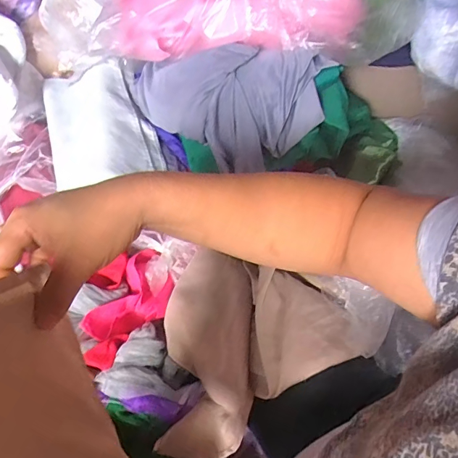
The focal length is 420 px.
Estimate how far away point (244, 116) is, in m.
0.56
